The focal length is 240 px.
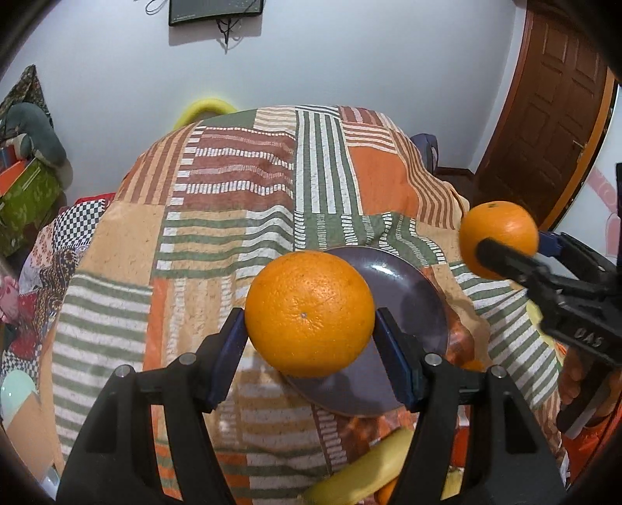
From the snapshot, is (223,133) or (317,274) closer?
(317,274)

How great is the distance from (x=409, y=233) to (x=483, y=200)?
186.8 cm

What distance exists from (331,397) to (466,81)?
193.4 cm

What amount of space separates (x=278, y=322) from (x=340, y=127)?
0.491 metres

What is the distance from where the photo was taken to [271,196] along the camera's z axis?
0.331m

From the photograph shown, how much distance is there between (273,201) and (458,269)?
282mm

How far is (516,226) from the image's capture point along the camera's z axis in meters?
0.110

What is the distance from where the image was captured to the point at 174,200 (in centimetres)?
29.9

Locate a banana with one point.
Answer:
(366, 473)

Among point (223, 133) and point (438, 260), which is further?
point (223, 133)

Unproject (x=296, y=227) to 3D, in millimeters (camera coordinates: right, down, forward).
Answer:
(-22, -33, 329)

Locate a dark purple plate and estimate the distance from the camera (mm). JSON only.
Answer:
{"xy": [413, 296], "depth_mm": 259}

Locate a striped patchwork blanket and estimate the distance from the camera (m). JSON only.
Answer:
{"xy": [241, 218], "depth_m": 0.308}

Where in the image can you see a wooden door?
(552, 96)

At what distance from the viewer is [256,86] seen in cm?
91.3

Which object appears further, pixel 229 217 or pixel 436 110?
pixel 436 110

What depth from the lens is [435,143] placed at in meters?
1.190

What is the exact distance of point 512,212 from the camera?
0.116m

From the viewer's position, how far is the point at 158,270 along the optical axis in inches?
10.04

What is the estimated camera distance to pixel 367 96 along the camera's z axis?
1103mm

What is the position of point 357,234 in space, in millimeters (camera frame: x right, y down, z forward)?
(63, -22, 330)
